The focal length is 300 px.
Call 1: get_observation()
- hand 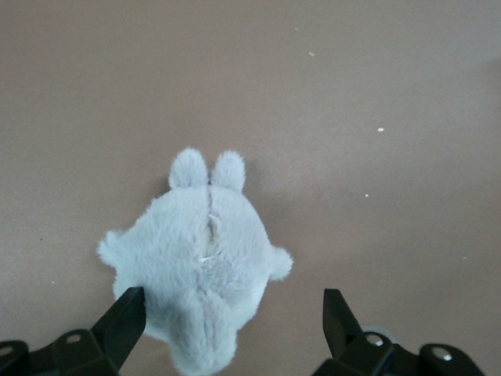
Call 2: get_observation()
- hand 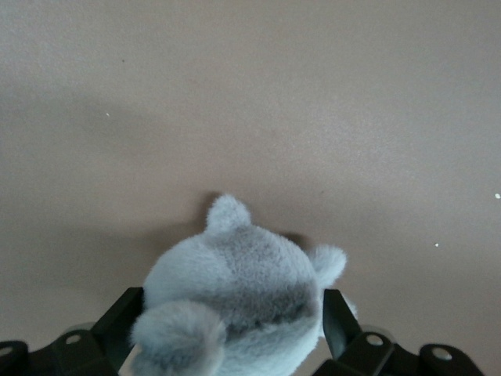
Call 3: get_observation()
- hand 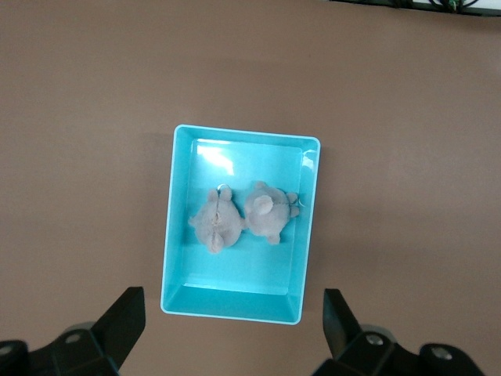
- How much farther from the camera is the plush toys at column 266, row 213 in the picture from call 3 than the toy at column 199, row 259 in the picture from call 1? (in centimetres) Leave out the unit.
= 38.4
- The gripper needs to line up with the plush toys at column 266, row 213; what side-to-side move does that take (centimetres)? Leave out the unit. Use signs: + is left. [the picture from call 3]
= -3.3
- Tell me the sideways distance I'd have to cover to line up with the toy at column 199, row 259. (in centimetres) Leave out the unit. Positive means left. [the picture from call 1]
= +1.5
